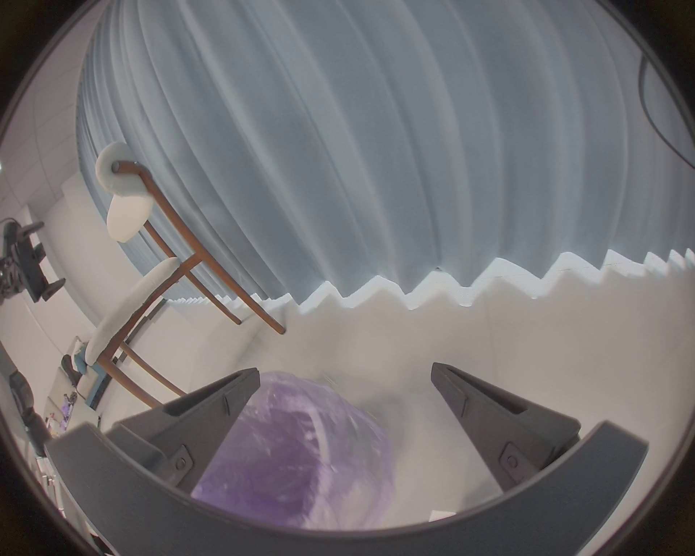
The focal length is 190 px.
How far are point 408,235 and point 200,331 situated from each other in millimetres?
1252

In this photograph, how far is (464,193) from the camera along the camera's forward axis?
29.9 cm

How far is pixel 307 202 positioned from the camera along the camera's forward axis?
0.427 metres

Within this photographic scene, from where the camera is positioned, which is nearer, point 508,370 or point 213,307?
point 508,370

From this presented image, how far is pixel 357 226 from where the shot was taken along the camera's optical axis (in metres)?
0.533

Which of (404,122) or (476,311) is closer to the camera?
(404,122)

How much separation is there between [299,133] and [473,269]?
0.522 metres

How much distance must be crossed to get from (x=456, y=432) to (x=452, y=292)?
0.353 meters

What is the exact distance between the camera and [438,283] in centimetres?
53.2

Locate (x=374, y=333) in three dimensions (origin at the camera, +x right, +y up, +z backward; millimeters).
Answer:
(76, -150, -505)

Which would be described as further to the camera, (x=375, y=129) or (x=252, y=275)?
(x=252, y=275)

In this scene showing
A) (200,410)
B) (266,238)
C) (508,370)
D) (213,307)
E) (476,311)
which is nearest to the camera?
(200,410)

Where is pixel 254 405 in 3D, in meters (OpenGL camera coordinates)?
(-0.133, -0.181, -0.222)

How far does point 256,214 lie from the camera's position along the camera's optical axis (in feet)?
1.660

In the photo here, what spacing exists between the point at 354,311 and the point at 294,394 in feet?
1.392

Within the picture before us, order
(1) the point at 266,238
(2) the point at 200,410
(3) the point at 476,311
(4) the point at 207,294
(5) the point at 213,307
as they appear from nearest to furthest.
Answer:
(2) the point at 200,410, (3) the point at 476,311, (1) the point at 266,238, (4) the point at 207,294, (5) the point at 213,307

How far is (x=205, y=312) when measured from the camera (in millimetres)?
1114

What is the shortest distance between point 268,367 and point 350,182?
595 mm

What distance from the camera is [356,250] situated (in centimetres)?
57.1

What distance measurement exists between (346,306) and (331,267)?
15.0 cm

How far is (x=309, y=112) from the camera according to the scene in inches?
12.96

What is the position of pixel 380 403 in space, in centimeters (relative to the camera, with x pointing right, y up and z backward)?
(7.3, -26.6, -35.5)

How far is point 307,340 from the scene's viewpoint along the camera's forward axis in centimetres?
58.2
